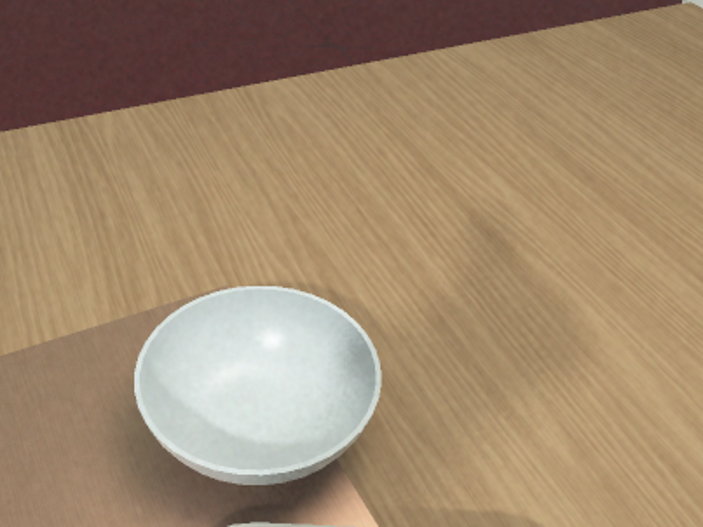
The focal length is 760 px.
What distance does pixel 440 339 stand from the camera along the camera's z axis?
51.8 centimetres

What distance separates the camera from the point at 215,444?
433 mm

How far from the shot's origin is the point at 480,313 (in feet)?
1.77

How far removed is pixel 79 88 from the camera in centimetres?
230.3

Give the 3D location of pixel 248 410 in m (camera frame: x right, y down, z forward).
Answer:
(-0.062, 0.089, 0.454)

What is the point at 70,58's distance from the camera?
2.44 m

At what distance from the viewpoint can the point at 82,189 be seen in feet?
2.03

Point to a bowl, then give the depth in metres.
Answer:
(257, 384), 0.469 metres

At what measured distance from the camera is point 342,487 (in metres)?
0.42

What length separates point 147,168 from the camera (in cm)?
64.6

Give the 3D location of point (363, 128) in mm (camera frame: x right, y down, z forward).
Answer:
(10, -125, 715)
